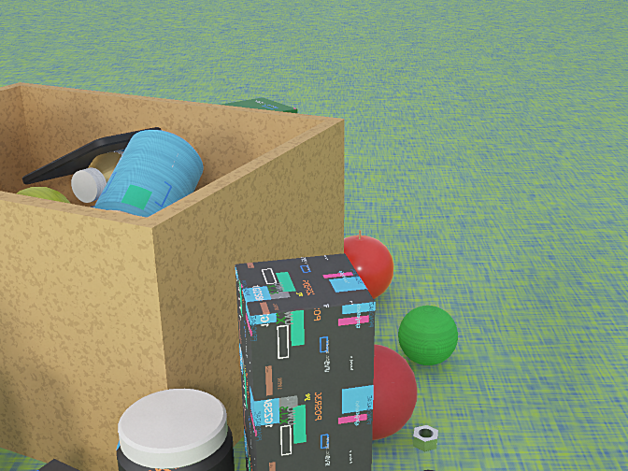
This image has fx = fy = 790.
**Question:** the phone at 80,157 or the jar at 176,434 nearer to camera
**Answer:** the jar

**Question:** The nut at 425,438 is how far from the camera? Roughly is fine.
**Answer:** 628 mm

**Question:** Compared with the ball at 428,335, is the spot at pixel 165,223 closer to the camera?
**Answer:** yep

